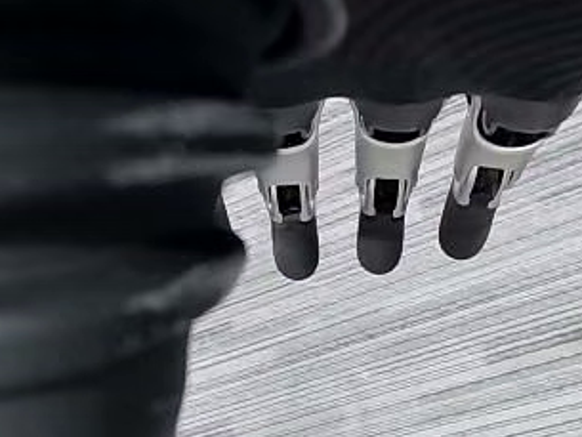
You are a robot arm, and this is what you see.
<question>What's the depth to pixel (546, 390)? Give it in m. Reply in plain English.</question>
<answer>The z-distance from the camera to pixel (546, 390) is 0.51 metres.</answer>
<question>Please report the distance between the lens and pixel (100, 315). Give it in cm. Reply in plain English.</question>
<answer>Pixel (100, 315) appears at a camera distance of 5 centimetres.</answer>
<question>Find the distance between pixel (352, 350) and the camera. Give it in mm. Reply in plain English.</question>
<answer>Pixel (352, 350) sits 618 millimetres from the camera.</answer>
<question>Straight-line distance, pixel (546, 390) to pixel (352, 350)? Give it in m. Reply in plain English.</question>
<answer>Pixel (352, 350) lies at a distance from pixel (546, 390) of about 0.21 metres.</answer>
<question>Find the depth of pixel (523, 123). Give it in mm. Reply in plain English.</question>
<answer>In this image, the depth of pixel (523, 123) is roughly 104 millimetres.</answer>
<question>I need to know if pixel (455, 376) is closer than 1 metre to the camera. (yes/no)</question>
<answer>Yes.</answer>
